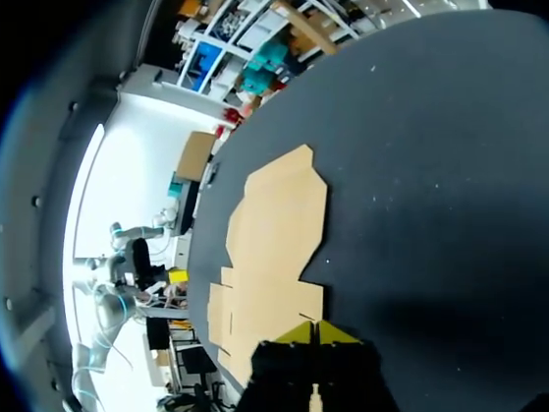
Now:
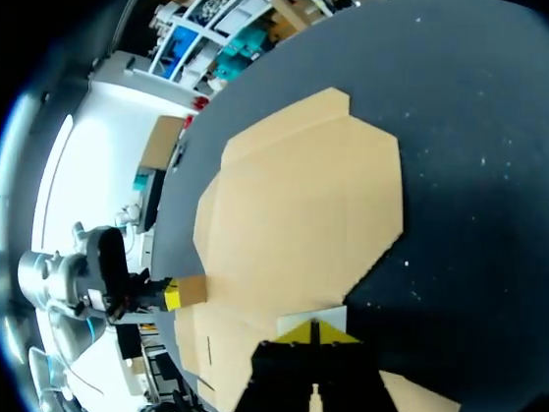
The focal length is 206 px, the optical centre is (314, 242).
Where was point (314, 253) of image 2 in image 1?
[288, 253]
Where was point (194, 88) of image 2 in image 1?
[224, 99]
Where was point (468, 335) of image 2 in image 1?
[356, 304]
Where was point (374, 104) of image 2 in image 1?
[325, 160]
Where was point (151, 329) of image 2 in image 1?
[181, 325]
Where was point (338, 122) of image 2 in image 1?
[305, 171]
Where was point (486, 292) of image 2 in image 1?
[365, 278]
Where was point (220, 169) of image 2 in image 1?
[244, 196]
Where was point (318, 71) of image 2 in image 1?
[302, 125]
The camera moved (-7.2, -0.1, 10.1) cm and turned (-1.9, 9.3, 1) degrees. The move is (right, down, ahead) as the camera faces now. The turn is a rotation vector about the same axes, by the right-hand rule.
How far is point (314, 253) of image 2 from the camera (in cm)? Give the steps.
In image 1: (288, 253)
Lens distortion: small
Without the rotation = (288, 253) rotated by (1.9, -9.3, -1) degrees = (253, 247)
Disparity in x = 253 - 314 = -61 px
Pixels from centre = 253 - 314 = -61 px
Depth = (focal length * move right - pixels from centre * move ahead) / disparity = (206 * (-7.2) - (-61) * 10.1) / (-61) = (-1483.2 - (-616.1)) / (-61) = -867.1 / (-61) = 14.2 cm
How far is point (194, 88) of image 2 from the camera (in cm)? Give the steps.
In image 1: (224, 99)
Lens distortion: too large to triangulate
Depth: about 210.6 cm
